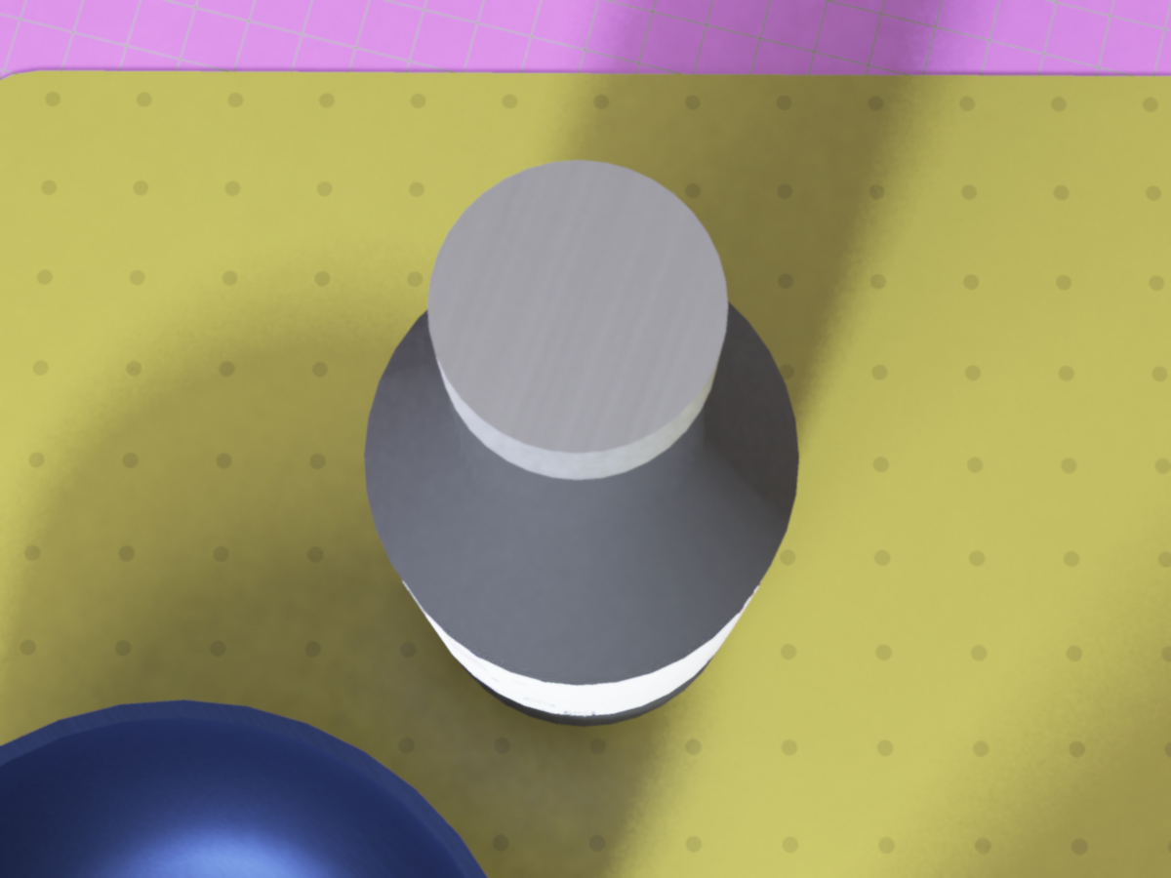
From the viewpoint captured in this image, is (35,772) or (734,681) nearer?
(35,772)

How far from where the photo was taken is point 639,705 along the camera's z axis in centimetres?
42.4

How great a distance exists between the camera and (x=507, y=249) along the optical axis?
0.24 meters

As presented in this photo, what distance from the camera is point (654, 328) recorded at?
0.24 metres

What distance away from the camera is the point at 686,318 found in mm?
241

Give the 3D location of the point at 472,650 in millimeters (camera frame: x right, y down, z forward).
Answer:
(-16, 30, 340)

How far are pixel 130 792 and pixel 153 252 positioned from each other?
0.11 m

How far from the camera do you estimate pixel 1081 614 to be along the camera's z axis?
1.532ft

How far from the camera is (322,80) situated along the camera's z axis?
48.6 centimetres

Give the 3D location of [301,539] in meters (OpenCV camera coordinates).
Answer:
(-0.055, 0.020, 0.470)

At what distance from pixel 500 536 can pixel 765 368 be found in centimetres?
5.0

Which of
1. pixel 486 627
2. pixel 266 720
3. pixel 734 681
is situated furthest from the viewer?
pixel 734 681

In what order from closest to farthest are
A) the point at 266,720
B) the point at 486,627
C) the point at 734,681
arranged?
1. the point at 486,627
2. the point at 266,720
3. the point at 734,681

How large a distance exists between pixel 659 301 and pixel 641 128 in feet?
0.81

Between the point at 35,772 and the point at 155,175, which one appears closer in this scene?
the point at 35,772

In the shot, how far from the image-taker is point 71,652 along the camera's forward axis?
46.6cm

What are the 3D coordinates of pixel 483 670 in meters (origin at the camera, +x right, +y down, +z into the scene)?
(-0.016, 0.036, 0.379)

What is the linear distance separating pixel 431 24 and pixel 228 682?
138 millimetres

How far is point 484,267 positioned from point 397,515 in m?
0.09

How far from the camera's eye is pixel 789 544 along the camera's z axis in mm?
469

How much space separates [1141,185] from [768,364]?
17.9cm

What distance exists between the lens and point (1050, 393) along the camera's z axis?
18.68 inches
